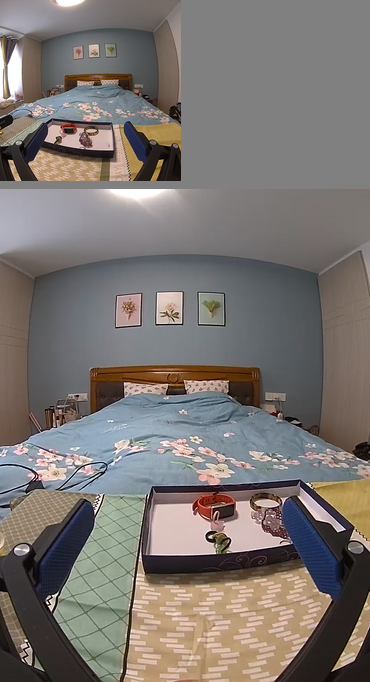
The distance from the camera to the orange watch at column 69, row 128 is thirty-six centimetres.
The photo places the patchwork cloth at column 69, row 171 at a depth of sixteen centimetres.
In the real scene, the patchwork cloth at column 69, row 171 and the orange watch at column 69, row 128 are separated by twenty centimetres, point to point.
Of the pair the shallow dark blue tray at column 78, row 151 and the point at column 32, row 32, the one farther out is the point at column 32, row 32.
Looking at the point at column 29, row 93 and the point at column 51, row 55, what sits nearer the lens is the point at column 29, row 93.
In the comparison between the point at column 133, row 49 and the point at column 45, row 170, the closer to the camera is the point at column 45, row 170.
